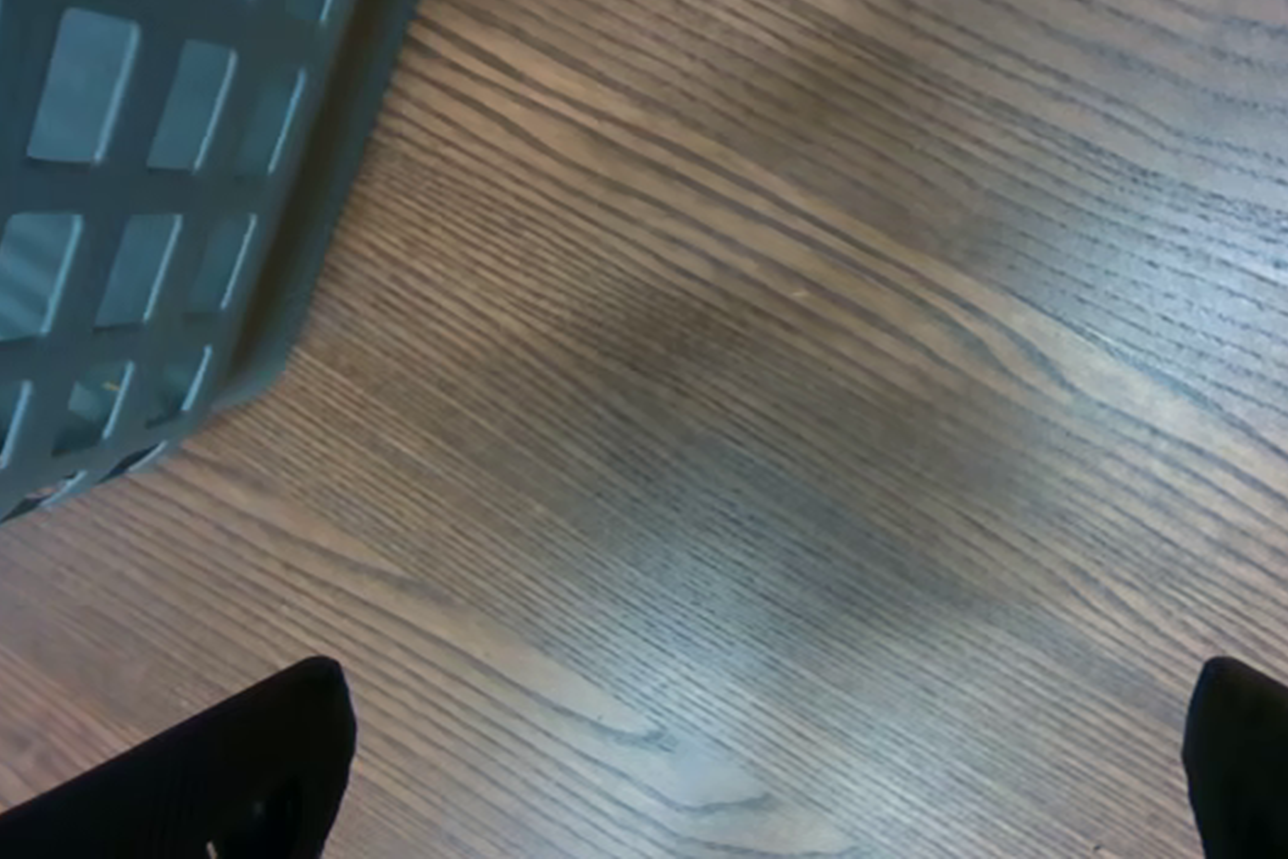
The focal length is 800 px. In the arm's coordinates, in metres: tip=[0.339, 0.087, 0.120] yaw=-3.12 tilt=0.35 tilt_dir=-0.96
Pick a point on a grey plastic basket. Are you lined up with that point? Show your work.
Grey plastic basket: at (176, 93)
Spot straight below the gripper: (847, 468)
Error right in the image: about -0.133 m
Error up in the image: about 0.088 m
Image right, in the arm's axes = (cos(yaw), sin(yaw)) = (cos(-3.12), sin(-3.12)) = (-1.000, -0.022)
Image up, in the arm's axes = (-sin(yaw), cos(yaw)) = (0.022, -1.000)
Move = error right * image right + error up * image up = -0.133 * (-1.000, -0.022) + 0.088 * (0.022, -1.000) = (0.135, -0.085) m
Target = tip + move = (0.339, 0.087) + (0.135, -0.085) = (0.474, 0.002) m
Length of the move = sqrt(0.135^2 + (-0.085)^2) = 0.160 m
Lined up (within 0.02 m)? 0.160 >= 0.02, so no
